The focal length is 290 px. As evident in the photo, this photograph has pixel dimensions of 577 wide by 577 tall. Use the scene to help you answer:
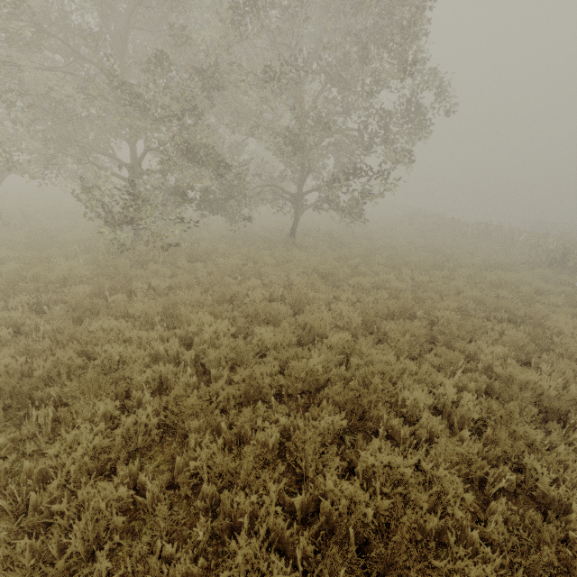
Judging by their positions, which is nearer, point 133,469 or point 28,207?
point 133,469

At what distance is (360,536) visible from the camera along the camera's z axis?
2.88 metres

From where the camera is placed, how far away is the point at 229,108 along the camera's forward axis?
12.0 metres

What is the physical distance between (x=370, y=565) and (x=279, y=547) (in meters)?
0.89

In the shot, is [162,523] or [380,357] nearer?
[162,523]

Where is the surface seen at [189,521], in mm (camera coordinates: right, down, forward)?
(-1017, 2400, 2971)

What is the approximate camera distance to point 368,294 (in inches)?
353

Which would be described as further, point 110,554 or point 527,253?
point 527,253

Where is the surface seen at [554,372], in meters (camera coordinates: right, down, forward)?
(5.21, 1.65, 5.66)

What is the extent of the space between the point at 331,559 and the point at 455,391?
3.41 meters

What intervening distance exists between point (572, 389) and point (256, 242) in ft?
38.7

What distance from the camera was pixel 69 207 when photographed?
17.7m

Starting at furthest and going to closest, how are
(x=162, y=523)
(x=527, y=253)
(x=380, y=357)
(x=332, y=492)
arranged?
(x=527, y=253)
(x=380, y=357)
(x=332, y=492)
(x=162, y=523)

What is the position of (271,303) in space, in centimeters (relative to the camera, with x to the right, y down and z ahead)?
(-45, 40, 782)

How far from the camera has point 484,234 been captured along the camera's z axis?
25359 mm

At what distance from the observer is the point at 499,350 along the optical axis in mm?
5836

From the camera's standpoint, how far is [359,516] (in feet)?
9.12

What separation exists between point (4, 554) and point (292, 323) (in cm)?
526

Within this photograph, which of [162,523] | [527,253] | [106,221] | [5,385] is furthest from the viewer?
[527,253]

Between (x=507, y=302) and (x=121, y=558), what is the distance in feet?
34.2

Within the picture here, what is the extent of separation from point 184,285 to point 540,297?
40.7ft

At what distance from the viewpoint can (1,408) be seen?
12.4 feet

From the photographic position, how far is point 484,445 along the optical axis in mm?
4113
